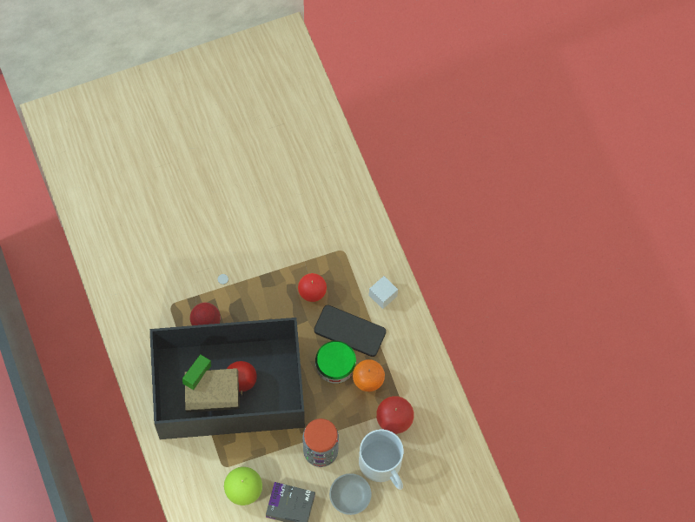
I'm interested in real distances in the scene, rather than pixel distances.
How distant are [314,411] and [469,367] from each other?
0.86 meters

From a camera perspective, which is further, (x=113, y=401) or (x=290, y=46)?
(x=113, y=401)

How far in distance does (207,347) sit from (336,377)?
28.4 centimetres

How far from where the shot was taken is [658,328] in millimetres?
4184

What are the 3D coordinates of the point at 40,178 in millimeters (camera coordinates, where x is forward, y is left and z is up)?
(4310, 817, 218)

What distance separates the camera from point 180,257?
348.5cm

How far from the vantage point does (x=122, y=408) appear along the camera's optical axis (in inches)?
160.73

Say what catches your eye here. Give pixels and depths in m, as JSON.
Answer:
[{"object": "mug", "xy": [381, 457], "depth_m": 3.327}, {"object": "phone", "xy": [350, 331], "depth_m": 3.422}]

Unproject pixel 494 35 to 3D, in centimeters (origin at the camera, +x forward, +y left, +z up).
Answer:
(449.2, -40.8, 62.5)

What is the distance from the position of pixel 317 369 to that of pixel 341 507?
29.2 cm

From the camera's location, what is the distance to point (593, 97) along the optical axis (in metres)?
4.42

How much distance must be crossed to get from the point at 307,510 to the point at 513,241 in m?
1.26

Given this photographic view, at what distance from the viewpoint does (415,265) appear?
423.7cm

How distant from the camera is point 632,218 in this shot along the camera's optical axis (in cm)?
429.5

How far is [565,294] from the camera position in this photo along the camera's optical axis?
4.21m

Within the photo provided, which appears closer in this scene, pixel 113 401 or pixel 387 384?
pixel 387 384

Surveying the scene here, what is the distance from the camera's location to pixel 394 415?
3291 mm

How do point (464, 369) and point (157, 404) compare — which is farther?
point (464, 369)
